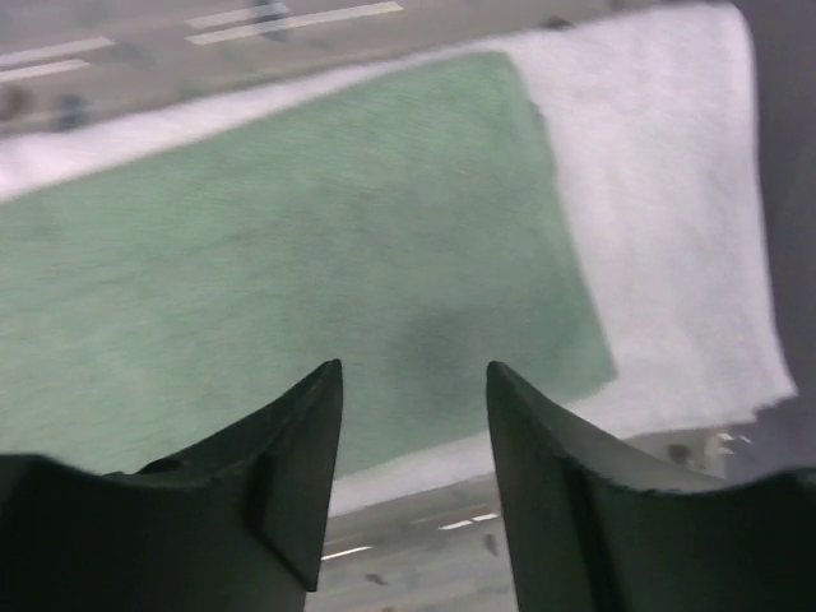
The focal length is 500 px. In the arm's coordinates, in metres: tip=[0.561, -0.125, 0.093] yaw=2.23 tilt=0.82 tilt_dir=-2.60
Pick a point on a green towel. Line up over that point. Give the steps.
Green towel: pixel (375, 226)
Spot straight below the gripper: (403, 356)
Gap right in the picture ≈ -0.010 m
Gap up in the picture ≈ 0.047 m
Picture right, in the arm's axes = (cos(yaw), sin(yaw)) = (cos(2.23), sin(2.23)) = (-0.612, 0.790)
Picture up, in the arm's axes = (-sin(yaw), cos(yaw)) = (-0.790, -0.612)
Move = gap right × picture right + gap up × picture up = -0.010 × (-0.612, 0.790) + 0.047 × (-0.790, -0.612) = (-0.031, -0.037) m
Goal = tip + move = (0.561, -0.125) + (-0.031, -0.037) = (0.530, -0.162) m
Length of the move = √((-0.031)² + (-0.037)²) = 0.048 m
Lined up before moving (within 0.02 m)? 0.048 ≥ 0.02, so no
